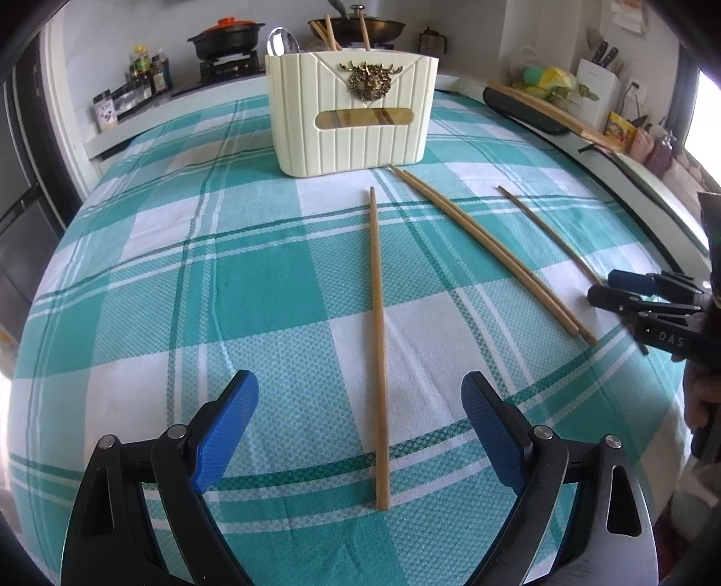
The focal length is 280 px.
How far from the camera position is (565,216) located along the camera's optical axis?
0.806 feet

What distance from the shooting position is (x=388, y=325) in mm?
155

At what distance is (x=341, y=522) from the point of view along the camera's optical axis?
0.301 feet

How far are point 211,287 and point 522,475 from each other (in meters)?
0.190

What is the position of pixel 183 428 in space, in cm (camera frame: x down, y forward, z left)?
(4.1, 6.9, 5.5)

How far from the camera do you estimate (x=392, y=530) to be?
8.9 cm

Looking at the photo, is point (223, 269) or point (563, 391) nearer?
point (563, 391)

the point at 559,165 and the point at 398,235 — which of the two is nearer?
the point at 398,235

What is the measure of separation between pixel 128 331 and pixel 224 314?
0.258 feet

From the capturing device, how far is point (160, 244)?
192 mm

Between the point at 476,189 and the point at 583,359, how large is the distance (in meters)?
0.196

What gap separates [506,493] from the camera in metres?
0.096

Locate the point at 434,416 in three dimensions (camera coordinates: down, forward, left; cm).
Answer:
(5.7, 12.4, -3.7)

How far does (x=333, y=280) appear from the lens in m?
0.173

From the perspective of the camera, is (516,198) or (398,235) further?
(516,198)

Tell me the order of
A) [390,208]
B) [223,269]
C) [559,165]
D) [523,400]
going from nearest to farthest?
[523,400]
[223,269]
[390,208]
[559,165]

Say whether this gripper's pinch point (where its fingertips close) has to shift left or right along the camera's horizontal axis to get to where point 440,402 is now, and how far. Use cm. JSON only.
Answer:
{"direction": "right", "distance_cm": 4.1}

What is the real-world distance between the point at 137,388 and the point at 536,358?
0.241 m

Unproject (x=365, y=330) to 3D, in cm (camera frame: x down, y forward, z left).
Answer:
(1.8, 15.2, -0.4)

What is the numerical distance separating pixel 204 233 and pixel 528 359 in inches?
9.90

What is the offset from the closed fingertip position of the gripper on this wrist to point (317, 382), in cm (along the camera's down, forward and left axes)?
(0.7, 0.3, 2.0)

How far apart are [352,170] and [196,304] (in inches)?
7.67

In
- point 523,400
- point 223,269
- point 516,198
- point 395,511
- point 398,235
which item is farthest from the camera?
point 516,198

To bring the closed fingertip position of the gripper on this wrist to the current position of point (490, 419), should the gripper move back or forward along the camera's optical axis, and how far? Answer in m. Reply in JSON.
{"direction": "back", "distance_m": 0.049}

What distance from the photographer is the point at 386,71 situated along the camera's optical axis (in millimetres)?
182

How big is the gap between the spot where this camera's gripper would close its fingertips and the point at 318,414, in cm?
2.9

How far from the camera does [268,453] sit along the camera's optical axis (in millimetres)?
110
